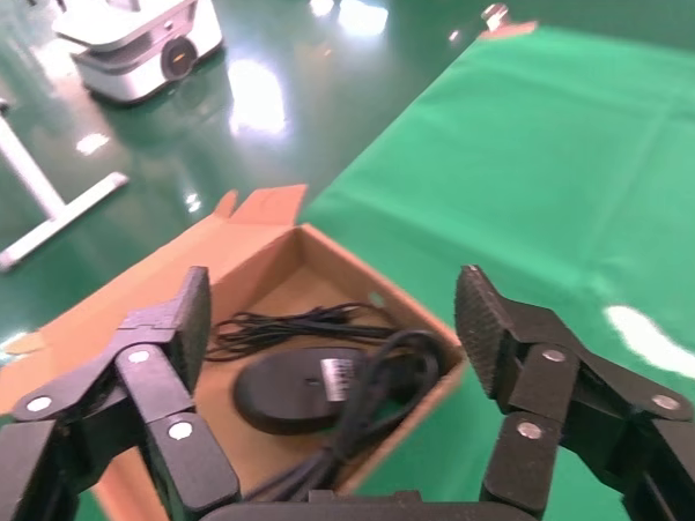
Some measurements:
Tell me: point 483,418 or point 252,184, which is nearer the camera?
Point 483,418, it seems.

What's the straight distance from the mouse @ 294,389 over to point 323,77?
My estimate is 200.7 cm.

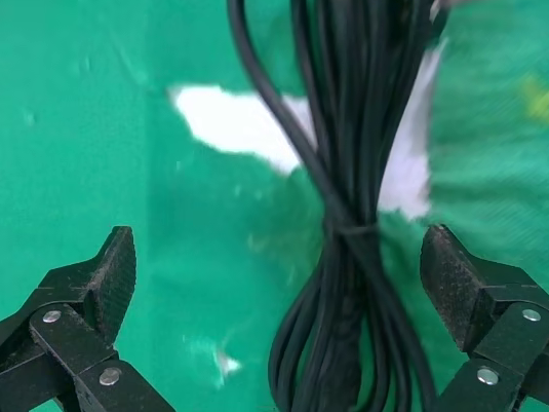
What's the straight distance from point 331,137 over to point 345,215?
My estimate is 3.1 cm.

